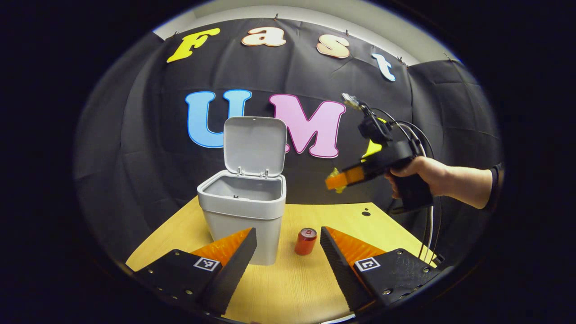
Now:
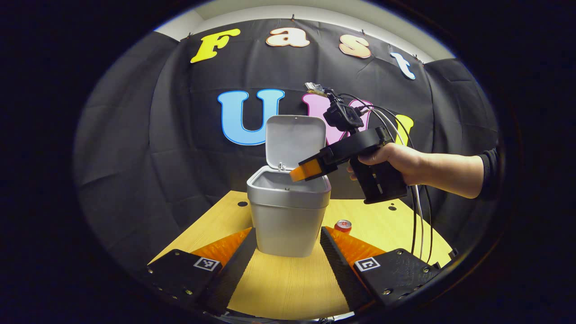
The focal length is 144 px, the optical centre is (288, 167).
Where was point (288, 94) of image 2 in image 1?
[255, 95]
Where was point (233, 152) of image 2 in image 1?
[198, 155]
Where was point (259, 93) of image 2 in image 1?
[226, 94]
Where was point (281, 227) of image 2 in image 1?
hidden
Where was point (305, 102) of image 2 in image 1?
[272, 103]
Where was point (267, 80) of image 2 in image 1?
[236, 80]
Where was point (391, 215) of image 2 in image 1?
[364, 221]
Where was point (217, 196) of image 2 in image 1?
[185, 199]
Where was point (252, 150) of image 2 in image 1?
[216, 152]
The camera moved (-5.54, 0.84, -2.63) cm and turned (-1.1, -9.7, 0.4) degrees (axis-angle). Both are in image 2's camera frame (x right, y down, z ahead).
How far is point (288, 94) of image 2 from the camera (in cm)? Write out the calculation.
Match in image 1: (255, 95)
Lens distortion: too large to triangulate
Estimated depth ≈ 60.3 cm
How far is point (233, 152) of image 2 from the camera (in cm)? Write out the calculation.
Match in image 1: (198, 155)
Lens distortion: too large to triangulate
Estimated depth ≈ 72.0 cm
